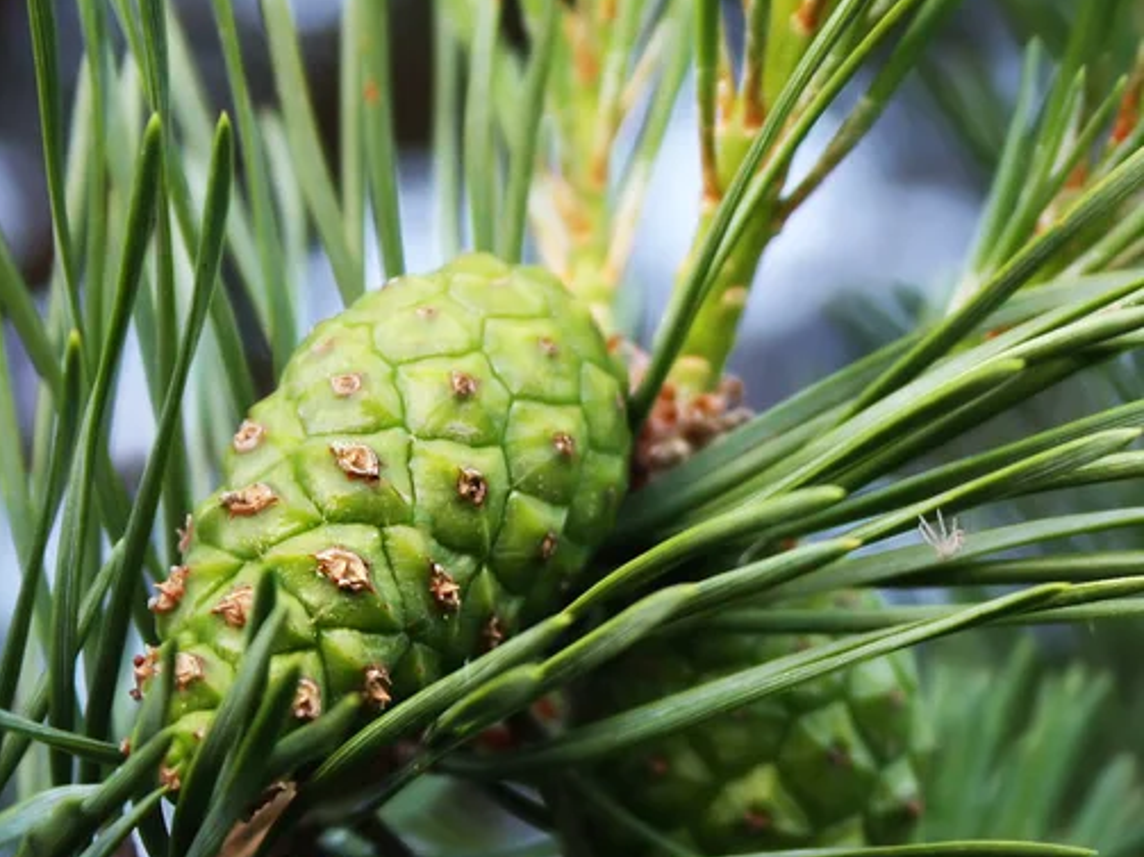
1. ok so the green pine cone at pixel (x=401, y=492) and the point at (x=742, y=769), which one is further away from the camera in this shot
the point at (x=742, y=769)
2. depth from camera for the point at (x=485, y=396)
about 146 millimeters
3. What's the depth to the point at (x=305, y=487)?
about 140 millimeters
